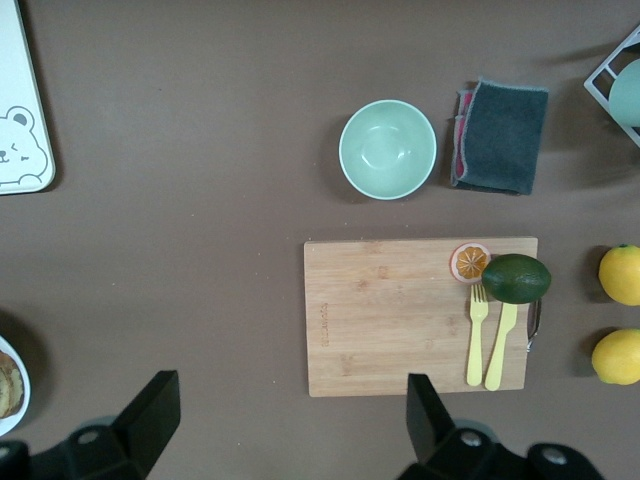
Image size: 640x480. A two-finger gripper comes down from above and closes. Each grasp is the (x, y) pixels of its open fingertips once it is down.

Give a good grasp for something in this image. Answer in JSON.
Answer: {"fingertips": [[507, 306], [518, 246]]}

